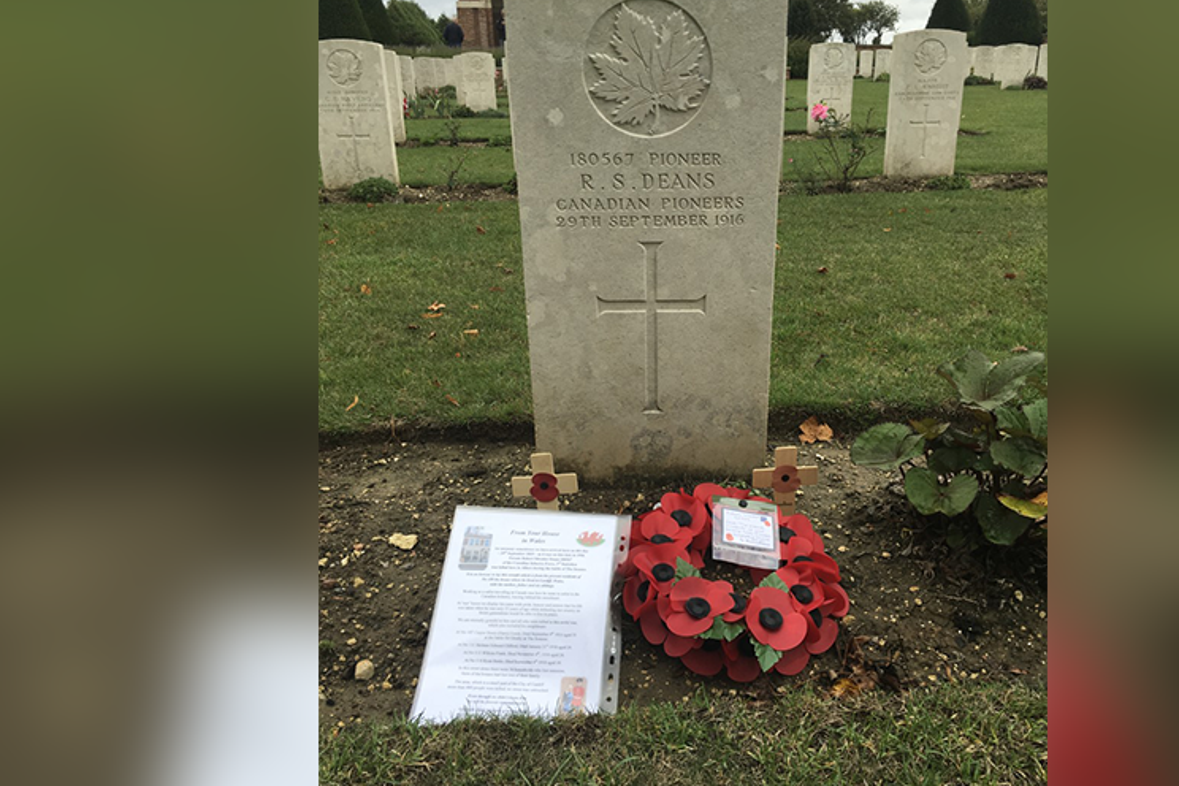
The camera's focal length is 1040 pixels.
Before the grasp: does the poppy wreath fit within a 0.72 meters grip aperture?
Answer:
yes
